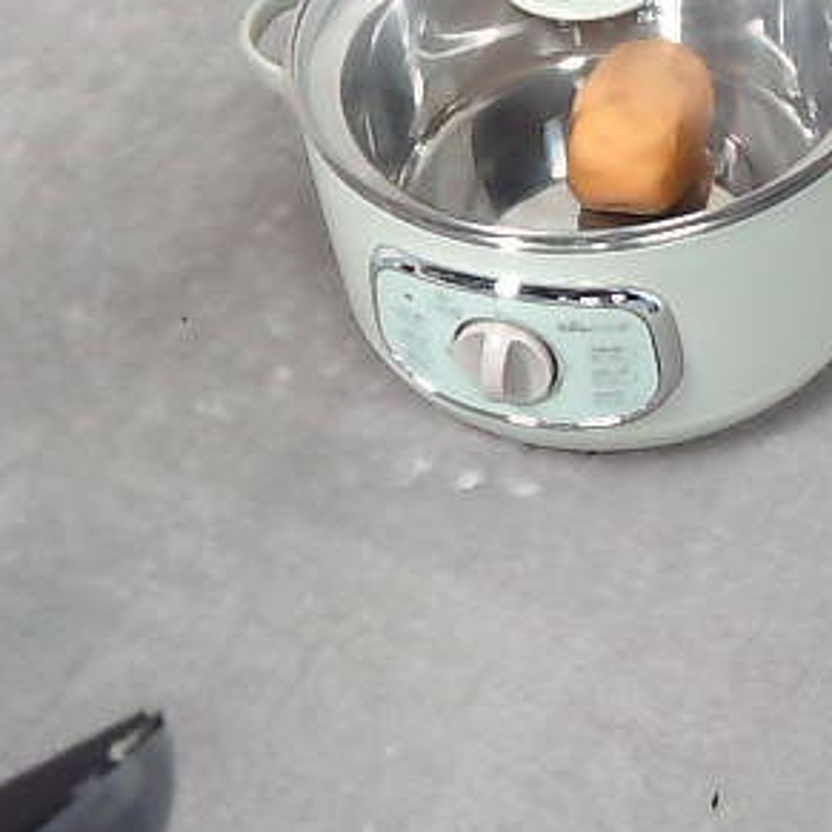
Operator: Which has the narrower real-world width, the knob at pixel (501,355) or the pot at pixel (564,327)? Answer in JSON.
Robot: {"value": "knob"}
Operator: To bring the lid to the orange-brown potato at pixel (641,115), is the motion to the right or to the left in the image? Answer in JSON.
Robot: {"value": "right"}
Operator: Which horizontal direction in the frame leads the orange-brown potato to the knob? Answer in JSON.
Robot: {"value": "left"}
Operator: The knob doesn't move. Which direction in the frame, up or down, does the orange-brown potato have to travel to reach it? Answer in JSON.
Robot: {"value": "down"}
